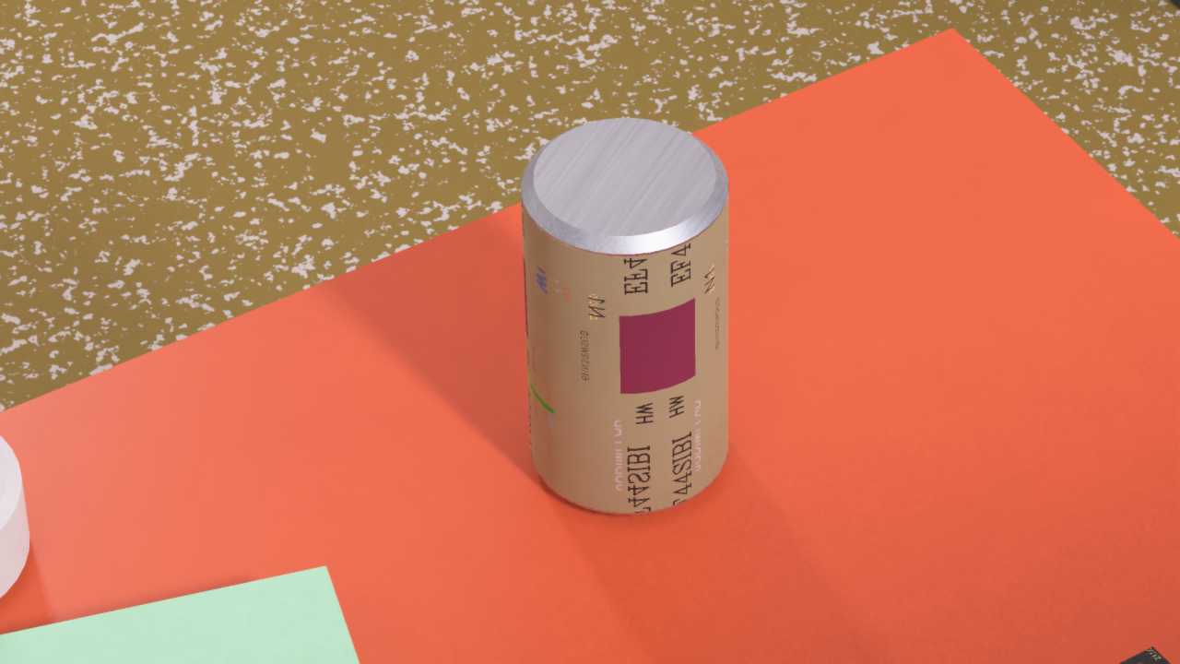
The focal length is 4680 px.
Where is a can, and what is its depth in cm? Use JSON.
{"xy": [627, 314], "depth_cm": 147.9}
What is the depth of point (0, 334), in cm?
279.8
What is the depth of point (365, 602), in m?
1.517
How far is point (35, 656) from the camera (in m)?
1.451
